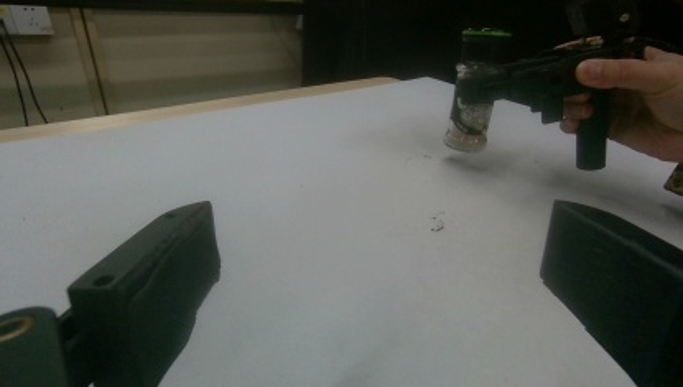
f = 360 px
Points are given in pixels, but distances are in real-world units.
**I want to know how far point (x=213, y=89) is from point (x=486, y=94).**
around 155.4 cm

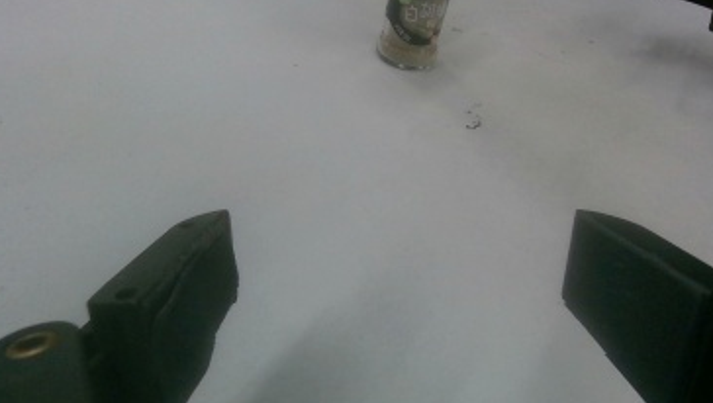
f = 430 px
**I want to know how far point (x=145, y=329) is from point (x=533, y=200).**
around 19.0 cm

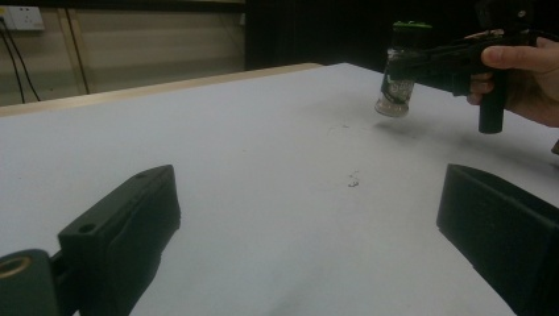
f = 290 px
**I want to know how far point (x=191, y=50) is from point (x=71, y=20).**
around 58.7 cm

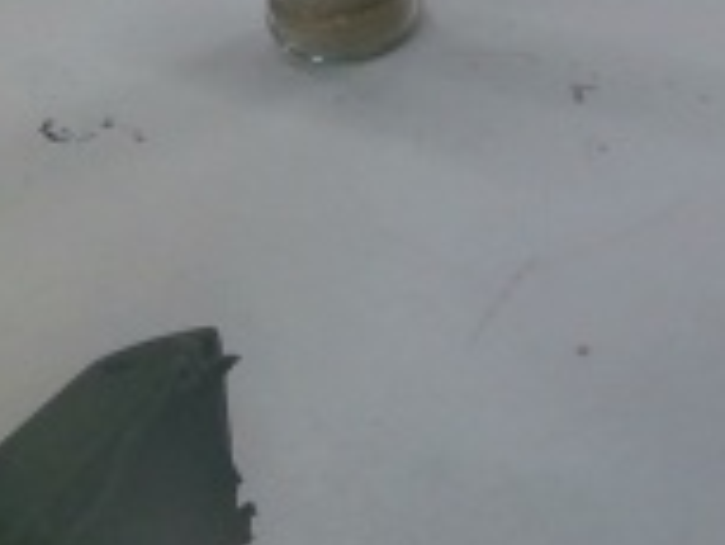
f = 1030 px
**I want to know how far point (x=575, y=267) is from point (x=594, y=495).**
around 5.5 cm

